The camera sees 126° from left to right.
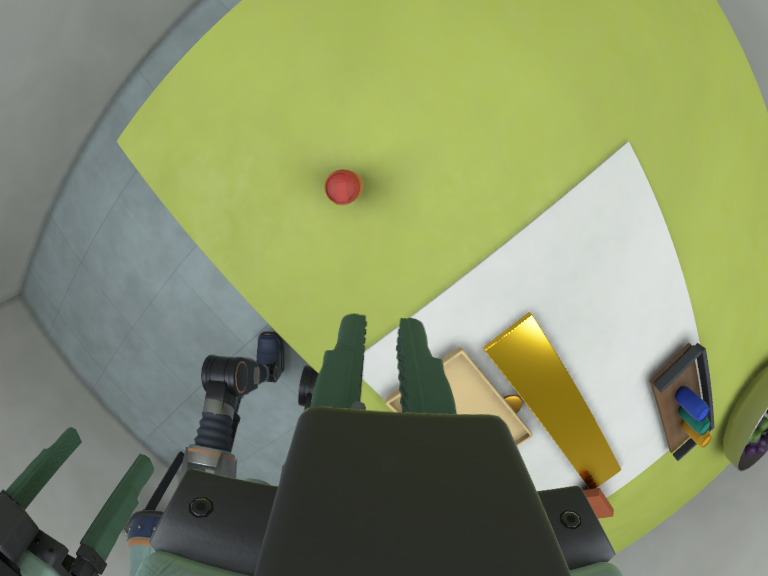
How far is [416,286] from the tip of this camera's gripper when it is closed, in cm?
32.4

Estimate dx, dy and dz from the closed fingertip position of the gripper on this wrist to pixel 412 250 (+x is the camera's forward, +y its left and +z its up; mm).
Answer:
(303, -40, 72)

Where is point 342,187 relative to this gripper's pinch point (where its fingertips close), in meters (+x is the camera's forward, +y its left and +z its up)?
(0.192, 0.043, 0.128)

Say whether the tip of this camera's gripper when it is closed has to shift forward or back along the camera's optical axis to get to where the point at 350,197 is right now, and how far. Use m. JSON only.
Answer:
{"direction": "forward", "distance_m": 0.197}

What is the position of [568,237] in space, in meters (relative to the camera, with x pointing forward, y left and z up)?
(0.459, -0.270, 0.074)

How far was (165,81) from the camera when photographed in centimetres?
38.4

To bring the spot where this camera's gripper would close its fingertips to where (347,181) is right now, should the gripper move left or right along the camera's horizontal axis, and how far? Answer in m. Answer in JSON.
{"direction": "left", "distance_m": 0.038}

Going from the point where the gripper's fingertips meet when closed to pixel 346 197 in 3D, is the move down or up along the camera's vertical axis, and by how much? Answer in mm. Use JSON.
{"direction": "up", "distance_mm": 117}

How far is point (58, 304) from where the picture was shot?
4.181ft

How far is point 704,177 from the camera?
424 mm

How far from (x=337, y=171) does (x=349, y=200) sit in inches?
1.37

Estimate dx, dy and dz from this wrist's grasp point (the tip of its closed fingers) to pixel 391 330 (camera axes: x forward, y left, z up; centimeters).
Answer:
(34.0, -1.2, -4.1)

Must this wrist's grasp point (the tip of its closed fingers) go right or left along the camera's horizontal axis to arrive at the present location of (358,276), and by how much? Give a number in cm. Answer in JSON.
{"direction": "left", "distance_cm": 3.4}

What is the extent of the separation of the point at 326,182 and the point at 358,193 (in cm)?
3.8

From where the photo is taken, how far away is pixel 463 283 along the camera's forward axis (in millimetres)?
481

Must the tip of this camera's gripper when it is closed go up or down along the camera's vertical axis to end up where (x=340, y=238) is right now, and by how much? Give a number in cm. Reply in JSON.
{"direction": "up", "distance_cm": 8.8}

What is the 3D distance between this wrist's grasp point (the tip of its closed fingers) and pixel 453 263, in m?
0.33

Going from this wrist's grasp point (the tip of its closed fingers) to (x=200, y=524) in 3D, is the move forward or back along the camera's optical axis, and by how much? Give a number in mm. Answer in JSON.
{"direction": "back", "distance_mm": 124}

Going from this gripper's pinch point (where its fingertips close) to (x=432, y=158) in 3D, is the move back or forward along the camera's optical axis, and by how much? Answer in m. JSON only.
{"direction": "forward", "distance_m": 0.264}

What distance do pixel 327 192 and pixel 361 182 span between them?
0.180 ft
